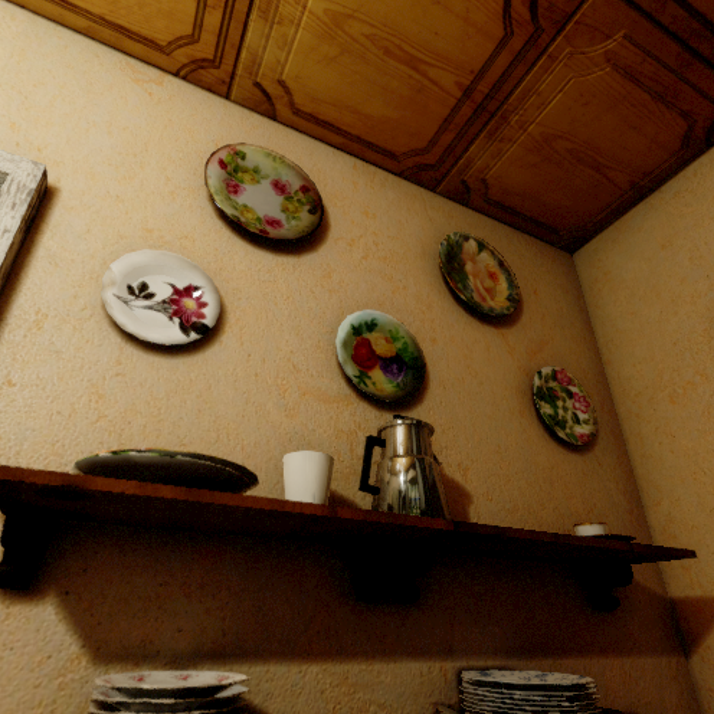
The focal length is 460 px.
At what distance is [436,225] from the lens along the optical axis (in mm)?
1837

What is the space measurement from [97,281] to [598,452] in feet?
5.47

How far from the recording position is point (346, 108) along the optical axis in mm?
1635

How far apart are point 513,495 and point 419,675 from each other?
0.58 meters

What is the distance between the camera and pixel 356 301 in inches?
56.9

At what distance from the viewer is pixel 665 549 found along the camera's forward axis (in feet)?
3.77

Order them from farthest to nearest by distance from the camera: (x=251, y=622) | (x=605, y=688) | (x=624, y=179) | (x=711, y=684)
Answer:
1. (x=624, y=179)
2. (x=711, y=684)
3. (x=605, y=688)
4. (x=251, y=622)

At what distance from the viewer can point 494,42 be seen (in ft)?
4.84

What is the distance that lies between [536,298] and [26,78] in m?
1.82

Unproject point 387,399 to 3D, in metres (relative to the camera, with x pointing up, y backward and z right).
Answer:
(-0.12, -1.27, 0.08)

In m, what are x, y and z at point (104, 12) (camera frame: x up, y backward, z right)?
(0.99, -1.38, -0.73)

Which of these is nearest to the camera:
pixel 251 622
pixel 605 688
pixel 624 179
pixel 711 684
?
pixel 251 622

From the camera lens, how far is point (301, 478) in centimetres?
93

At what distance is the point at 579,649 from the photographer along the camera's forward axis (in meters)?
1.23

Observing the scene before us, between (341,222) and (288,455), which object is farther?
(341,222)

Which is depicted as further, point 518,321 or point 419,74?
point 518,321

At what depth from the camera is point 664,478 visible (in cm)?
160

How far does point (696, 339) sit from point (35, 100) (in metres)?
2.15

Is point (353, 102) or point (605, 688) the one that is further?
point (353, 102)

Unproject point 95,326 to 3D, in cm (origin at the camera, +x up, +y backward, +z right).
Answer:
(7, -103, -59)

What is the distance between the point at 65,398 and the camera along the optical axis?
3.04 ft

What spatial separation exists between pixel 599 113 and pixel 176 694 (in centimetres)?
199

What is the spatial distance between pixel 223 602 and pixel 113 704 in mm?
289
